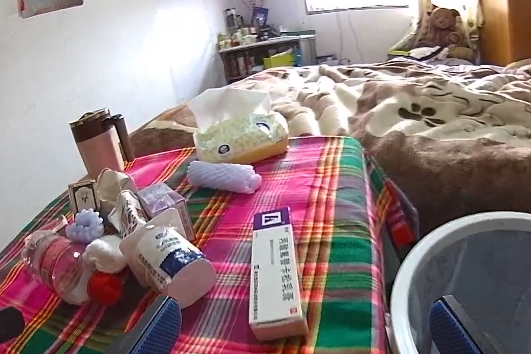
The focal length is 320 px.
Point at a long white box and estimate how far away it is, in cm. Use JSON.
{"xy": [276, 273], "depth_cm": 22.9}
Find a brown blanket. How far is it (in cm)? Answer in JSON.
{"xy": [488, 140], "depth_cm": 59.3}
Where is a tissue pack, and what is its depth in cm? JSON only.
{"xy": [240, 132], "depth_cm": 44.5}
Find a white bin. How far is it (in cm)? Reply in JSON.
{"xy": [524, 325], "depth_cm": 28.1}
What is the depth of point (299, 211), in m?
0.336
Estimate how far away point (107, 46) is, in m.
1.298
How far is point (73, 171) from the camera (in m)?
1.229
